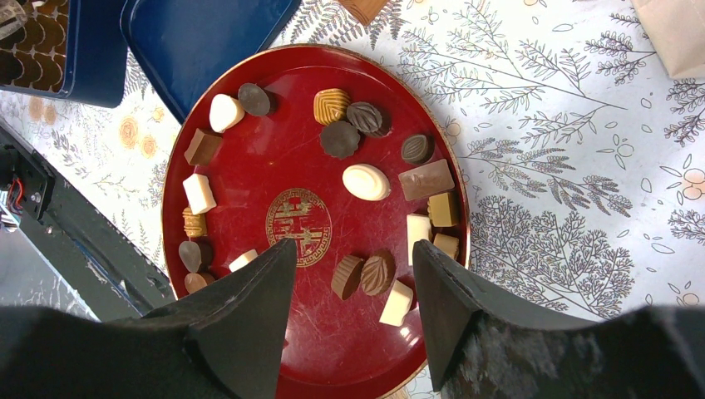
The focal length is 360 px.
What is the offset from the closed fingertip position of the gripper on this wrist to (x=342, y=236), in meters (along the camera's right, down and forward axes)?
(-0.010, 0.009, 0.150)

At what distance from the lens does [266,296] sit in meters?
0.102

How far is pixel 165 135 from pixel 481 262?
1.155 feet

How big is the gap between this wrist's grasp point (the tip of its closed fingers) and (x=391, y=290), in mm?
124

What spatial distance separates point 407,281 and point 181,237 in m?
0.241

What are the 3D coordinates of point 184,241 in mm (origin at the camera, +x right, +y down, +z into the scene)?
(-170, 38, 357)

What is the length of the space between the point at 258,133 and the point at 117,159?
22.2 cm

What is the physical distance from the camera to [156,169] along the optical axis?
40.4 cm

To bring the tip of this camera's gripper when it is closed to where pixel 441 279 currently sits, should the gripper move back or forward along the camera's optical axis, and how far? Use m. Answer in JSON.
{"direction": "back", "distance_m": 0.049}

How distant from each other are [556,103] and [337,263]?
0.199m

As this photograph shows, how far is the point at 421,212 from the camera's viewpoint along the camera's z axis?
269mm

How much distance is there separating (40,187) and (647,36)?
0.683 m

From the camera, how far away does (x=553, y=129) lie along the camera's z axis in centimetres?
23.5

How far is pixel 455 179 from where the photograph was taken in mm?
243

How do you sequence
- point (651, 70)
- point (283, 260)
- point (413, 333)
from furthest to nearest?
1. point (413, 333)
2. point (651, 70)
3. point (283, 260)

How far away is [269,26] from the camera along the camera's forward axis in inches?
12.92

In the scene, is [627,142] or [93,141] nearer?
[627,142]

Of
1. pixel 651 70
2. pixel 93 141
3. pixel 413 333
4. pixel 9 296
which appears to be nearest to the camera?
pixel 651 70

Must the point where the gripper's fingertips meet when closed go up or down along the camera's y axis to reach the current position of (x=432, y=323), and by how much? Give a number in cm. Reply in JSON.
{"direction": "down", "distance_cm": 1.9}

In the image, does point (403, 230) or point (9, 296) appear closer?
point (403, 230)

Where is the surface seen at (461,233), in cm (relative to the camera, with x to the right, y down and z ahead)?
(7.2, 2.0, 24.4)

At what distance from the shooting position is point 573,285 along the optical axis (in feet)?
0.764

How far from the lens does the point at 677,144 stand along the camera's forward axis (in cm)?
20.7

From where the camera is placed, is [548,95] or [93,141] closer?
[548,95]

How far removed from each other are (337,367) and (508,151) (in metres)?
0.223

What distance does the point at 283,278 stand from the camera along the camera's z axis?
0.406ft

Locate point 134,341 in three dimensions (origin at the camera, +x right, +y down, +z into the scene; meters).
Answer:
(-0.028, 0.017, 0.044)
